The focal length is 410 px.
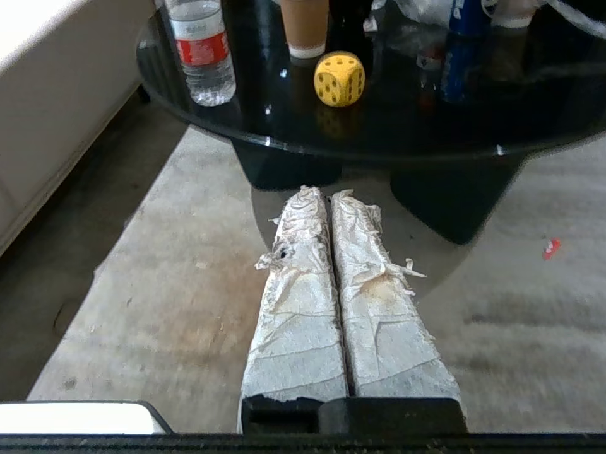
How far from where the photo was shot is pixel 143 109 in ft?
4.649

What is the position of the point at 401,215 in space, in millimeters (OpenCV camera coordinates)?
(233, -27, 981)

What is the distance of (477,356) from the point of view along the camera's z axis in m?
0.732

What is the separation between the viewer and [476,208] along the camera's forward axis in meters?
0.812

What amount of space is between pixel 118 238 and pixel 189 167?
296 mm

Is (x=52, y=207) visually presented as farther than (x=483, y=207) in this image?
Yes

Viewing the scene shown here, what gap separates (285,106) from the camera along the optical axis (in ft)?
1.844

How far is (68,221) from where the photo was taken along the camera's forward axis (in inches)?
41.97

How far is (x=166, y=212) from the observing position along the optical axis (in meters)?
1.062

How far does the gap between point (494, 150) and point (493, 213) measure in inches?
21.44

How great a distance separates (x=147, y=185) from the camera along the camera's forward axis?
3.760 feet

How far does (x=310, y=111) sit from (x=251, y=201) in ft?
1.755

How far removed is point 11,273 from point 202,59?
799 mm

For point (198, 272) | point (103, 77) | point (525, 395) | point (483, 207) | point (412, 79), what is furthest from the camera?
point (103, 77)

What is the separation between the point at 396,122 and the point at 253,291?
0.493 metres

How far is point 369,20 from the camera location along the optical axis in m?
0.718

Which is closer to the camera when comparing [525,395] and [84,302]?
[525,395]

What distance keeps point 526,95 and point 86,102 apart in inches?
38.24

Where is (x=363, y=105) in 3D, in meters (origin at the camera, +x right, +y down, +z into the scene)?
(0.081, -0.164, 0.552)

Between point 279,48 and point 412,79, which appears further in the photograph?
point 279,48

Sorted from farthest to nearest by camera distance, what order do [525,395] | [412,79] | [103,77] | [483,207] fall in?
[103,77], [483,207], [525,395], [412,79]

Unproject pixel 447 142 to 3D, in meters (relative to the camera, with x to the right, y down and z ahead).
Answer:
(0.169, -0.099, 0.484)

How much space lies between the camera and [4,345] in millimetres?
829
